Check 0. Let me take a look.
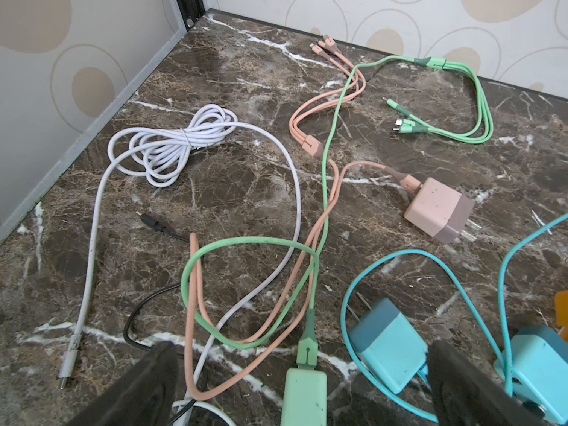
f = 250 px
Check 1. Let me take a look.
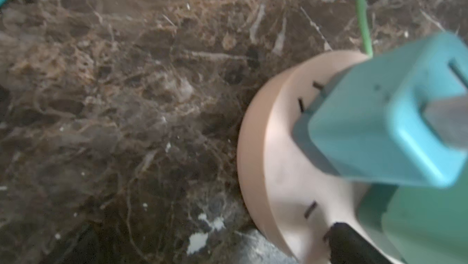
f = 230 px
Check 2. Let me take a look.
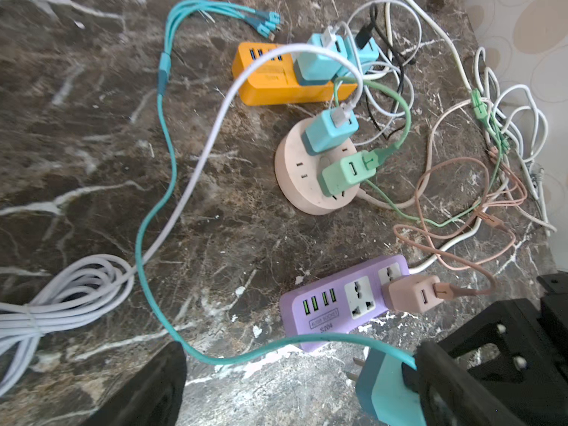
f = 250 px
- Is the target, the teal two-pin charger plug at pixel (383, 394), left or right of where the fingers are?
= right
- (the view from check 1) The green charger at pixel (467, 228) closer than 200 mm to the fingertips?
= yes
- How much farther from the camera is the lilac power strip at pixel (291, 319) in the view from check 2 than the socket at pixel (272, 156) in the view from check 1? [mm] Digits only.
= 135
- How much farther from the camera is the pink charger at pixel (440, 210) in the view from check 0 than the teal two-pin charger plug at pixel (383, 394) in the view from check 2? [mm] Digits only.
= 60
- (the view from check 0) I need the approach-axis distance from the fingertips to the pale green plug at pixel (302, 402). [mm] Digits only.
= 27
